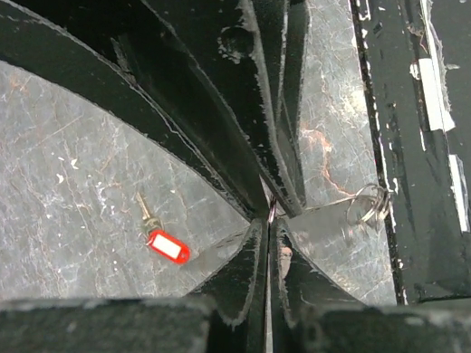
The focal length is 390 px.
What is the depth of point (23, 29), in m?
0.078
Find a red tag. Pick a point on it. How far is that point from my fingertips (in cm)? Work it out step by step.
Where the fingertips would meet: at (269, 225), depth ≈ 14.9 cm
Red tag: at (162, 243), depth ≈ 41.2 cm
Forward = object depth - fingertip depth = 41.2 - 14.9 = 26.3 cm
Right of the fingertips ≈ -11.6 cm
Down from the fingertips ≈ 5.1 cm
Total distance = √(forward² + right² + down²) = √(26.3² + (-11.6)² + 5.1²) = 29.2 cm
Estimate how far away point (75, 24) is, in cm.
8.3
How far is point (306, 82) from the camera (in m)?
0.395
